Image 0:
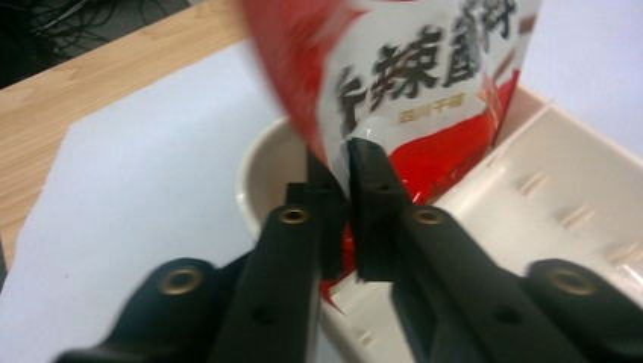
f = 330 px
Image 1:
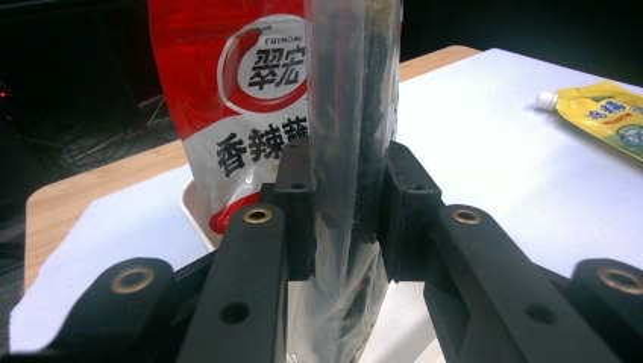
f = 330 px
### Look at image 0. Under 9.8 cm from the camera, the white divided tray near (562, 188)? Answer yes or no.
No.

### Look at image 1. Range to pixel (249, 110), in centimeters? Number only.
21.6

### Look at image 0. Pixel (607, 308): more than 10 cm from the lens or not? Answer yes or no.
No.

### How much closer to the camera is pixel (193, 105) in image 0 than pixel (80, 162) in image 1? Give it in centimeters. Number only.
129.9

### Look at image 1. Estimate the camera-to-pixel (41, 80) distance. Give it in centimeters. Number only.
142.9

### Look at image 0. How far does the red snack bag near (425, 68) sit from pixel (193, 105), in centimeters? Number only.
18.4

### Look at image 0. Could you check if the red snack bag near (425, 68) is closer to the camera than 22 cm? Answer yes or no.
Yes.

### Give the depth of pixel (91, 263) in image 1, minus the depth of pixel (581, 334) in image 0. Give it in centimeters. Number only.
23.8

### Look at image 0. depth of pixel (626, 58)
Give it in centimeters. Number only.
23.2

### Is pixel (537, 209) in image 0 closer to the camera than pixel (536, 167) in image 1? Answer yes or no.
Yes.

